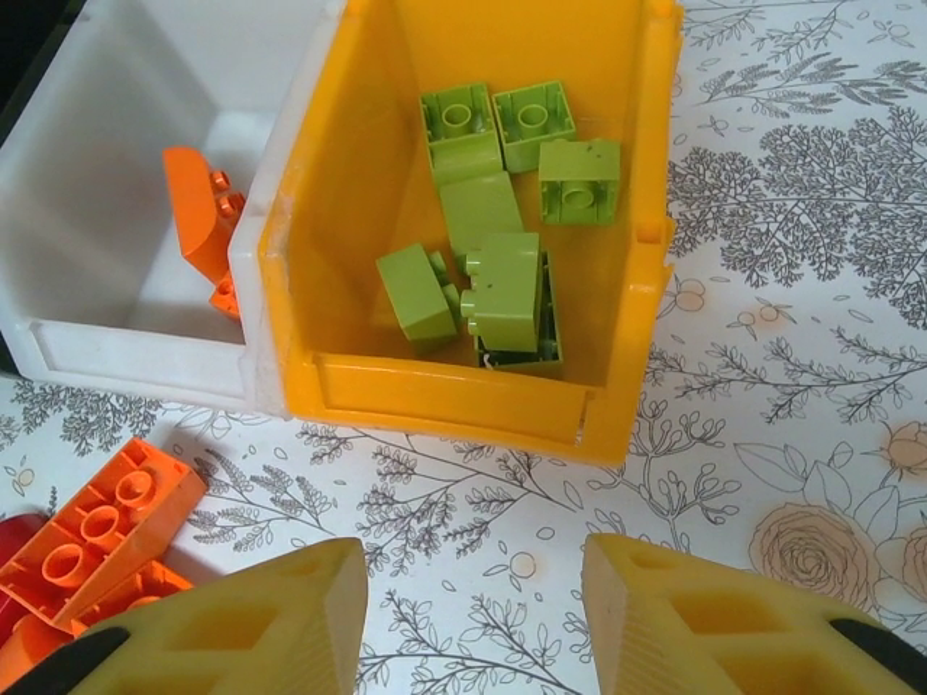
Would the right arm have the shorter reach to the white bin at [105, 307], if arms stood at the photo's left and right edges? no
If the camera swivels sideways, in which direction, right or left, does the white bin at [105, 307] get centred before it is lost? left
